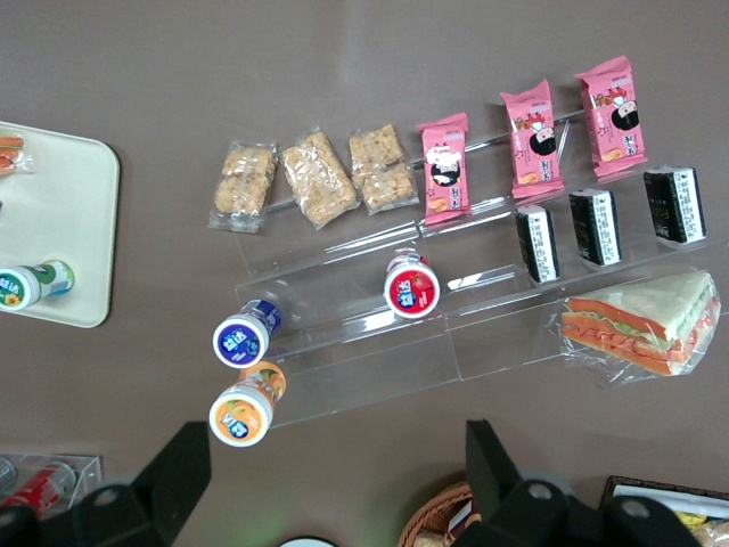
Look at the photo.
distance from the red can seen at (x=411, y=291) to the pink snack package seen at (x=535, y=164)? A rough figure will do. The segment joining the red can seen at (x=411, y=291) and the pink snack package seen at (x=535, y=164) has a length of 0.22 m.
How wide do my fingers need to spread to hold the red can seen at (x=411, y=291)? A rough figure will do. From the image, the width of the red can seen at (x=411, y=291) is estimated at 0.06 m.
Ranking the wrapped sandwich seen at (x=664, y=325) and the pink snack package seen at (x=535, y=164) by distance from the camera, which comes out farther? From the camera's viewpoint, the farther of the wrapped sandwich seen at (x=664, y=325) and the pink snack package seen at (x=535, y=164) is the pink snack package.
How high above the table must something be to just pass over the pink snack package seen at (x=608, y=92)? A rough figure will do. The top of the pink snack package seen at (x=608, y=92) is 0.07 m above the table.
